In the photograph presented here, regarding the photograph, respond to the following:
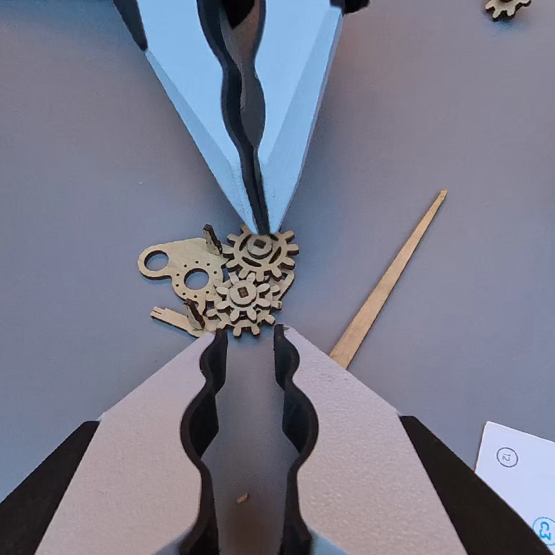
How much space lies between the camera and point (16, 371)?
165 millimetres

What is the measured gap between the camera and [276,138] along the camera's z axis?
15.0cm

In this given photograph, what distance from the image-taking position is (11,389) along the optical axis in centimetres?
16.0

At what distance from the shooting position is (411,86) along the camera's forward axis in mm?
237

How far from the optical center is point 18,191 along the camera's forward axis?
21.7 centimetres

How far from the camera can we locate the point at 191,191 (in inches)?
8.27

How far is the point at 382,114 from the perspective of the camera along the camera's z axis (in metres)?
0.228

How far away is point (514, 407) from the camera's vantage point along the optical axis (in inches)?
5.83

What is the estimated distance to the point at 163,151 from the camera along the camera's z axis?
0.739 ft
